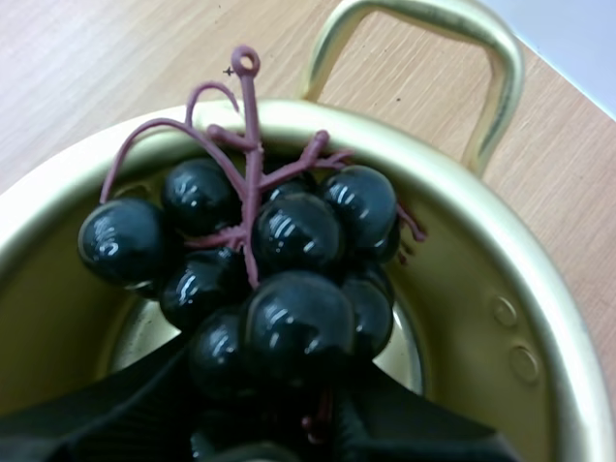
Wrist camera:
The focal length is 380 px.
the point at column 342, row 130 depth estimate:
9.3 centimeters
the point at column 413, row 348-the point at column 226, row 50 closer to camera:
the point at column 413, row 348
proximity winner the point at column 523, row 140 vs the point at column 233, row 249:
the point at column 233, row 249
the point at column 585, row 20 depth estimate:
18.7 centimeters
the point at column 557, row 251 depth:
16.8 centimeters
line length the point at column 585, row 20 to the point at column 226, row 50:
17.9 centimeters
